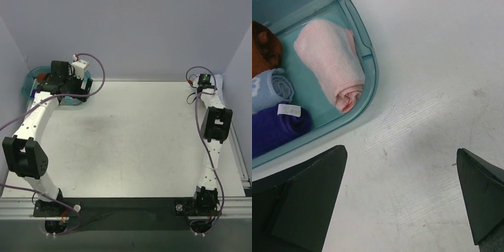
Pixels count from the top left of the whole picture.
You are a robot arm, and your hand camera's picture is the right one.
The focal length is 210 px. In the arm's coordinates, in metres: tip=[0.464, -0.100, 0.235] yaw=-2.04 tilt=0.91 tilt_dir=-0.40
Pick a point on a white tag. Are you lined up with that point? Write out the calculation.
White tag: pixel (290, 110)
Where the gripper would land if lowered straight down: (417, 141)
Gap right in the picture: about -0.203 m
Gap up in the picture: about 0.049 m
Picture right, in the arm's axes = (cos(yaw), sin(yaw)) = (cos(-2.04), sin(-2.04)) = (-0.452, -0.892)
Picture up, in the arm's axes = (-sin(yaw), cos(yaw)) = (0.892, -0.452)
Move = gap right * picture right + gap up * picture up = -0.203 * (-0.452, -0.892) + 0.049 * (0.892, -0.452) = (0.135, 0.159) m
New position = tip + move = (0.464, -0.100) + (0.135, 0.159) = (0.599, 0.059) m
Length of the move = sqrt(0.135^2 + 0.159^2) = 0.209 m
Lined up (within 0.02 m)? 0.209 >= 0.02, so no
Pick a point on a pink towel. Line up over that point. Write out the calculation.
Pink towel: pixel (332, 60)
Where the gripper would land if lowered straight down: (417, 141)
Gap right in the picture: about -0.124 m
Gap up in the picture: about 0.122 m
Picture right, in the arm's axes = (cos(yaw), sin(yaw)) = (cos(-2.04), sin(-2.04)) = (-0.452, -0.892)
Picture up, in the arm's axes = (-sin(yaw), cos(yaw)) = (0.892, -0.452)
Move = gap right * picture right + gap up * picture up = -0.124 * (-0.452, -0.892) + 0.122 * (0.892, -0.452) = (0.165, 0.055) m
New position = tip + move = (0.464, -0.100) + (0.165, 0.055) = (0.629, -0.045) m
Length of the move = sqrt(0.165^2 + 0.055^2) = 0.174 m
Already lined up (within 0.02 m)? 0.174 >= 0.02, so no
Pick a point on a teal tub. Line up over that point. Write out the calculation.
Teal tub: pixel (373, 78)
Where the gripper would land if lowered straight down: (417, 141)
Gap right in the picture: about -0.058 m
Gap up in the picture: about 0.090 m
Picture right, in the arm's axes = (cos(yaw), sin(yaw)) = (cos(-2.04), sin(-2.04)) = (-0.452, -0.892)
Picture up, in the arm's axes = (-sin(yaw), cos(yaw)) = (0.892, -0.452)
Move = gap right * picture right + gap up * picture up = -0.058 * (-0.452, -0.892) + 0.090 * (0.892, -0.452) = (0.106, 0.011) m
New position = tip + move = (0.464, -0.100) + (0.106, 0.011) = (0.570, -0.089) m
Length of the move = sqrt(0.106^2 + 0.011^2) = 0.107 m
Already lined up (within 0.02 m)? 0.107 >= 0.02, so no
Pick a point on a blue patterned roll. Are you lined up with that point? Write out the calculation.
Blue patterned roll: pixel (266, 89)
Where the gripper would land if lowered straight down: (417, 141)
Gap right in the picture: about -0.235 m
Gap up in the picture: about 0.081 m
Picture right, in the arm's axes = (cos(yaw), sin(yaw)) = (cos(-2.04), sin(-2.04)) = (-0.452, -0.892)
Picture up, in the arm's axes = (-sin(yaw), cos(yaw)) = (0.892, -0.452)
Move = gap right * picture right + gap up * picture up = -0.235 * (-0.452, -0.892) + 0.081 * (0.892, -0.452) = (0.178, 0.173) m
New position = tip + move = (0.464, -0.100) + (0.178, 0.173) = (0.642, 0.073) m
Length of the move = sqrt(0.178^2 + 0.173^2) = 0.248 m
Lined up (within 0.02 m)? 0.248 >= 0.02, so no
